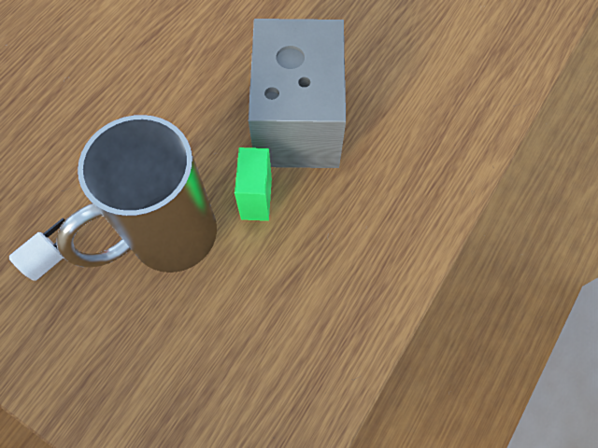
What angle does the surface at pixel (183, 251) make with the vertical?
0°
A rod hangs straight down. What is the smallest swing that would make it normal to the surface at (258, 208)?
90°
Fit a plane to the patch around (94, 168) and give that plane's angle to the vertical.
0°
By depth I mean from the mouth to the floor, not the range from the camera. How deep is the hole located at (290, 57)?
0.003m
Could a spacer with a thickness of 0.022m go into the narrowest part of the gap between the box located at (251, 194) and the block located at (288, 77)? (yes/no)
No
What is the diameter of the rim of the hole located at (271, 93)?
0.011m
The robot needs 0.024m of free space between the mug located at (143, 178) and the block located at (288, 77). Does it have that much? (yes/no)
Yes
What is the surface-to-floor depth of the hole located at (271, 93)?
0.006m
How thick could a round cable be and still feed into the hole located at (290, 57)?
0.022m
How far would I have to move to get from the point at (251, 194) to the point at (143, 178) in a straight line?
0.084m
